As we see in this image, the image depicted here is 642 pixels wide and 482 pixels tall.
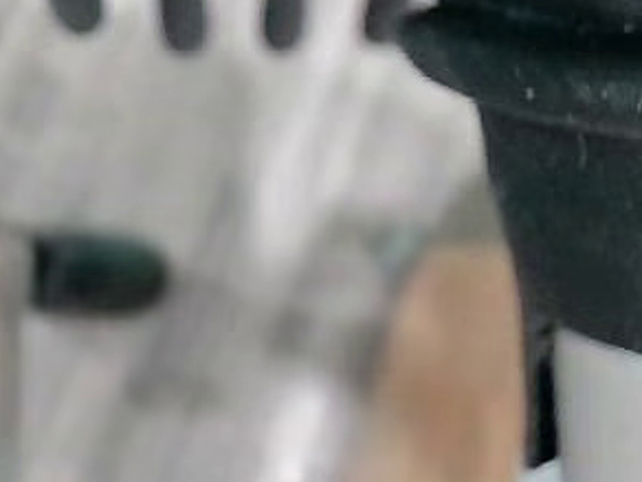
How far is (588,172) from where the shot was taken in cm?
6.9

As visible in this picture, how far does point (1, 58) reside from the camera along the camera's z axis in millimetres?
456

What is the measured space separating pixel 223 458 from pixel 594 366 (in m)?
0.49

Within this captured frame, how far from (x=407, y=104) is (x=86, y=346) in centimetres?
33.7

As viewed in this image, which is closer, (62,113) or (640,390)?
(640,390)

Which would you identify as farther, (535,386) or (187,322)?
(187,322)

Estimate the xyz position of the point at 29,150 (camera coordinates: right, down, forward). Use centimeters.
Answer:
(-21.5, -6.6, 46.6)

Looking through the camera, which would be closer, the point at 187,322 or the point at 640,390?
the point at 640,390

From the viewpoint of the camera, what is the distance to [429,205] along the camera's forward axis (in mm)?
609

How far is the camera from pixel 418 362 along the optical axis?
0.54 m

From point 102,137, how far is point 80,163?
1.04 inches

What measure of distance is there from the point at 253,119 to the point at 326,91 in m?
0.07

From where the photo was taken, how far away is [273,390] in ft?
1.81

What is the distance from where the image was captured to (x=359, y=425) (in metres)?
0.57

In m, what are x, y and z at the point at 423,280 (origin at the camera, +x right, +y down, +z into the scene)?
(0.081, 0.030, 0.569)

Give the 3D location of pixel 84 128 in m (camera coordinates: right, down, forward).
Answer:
(-0.178, -0.085, 0.482)

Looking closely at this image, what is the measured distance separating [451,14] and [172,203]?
45.8 cm

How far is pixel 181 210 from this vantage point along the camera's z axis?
51.5 cm

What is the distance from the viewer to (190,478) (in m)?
0.52

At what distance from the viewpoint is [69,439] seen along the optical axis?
48.3 cm

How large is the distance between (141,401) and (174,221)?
0.456ft
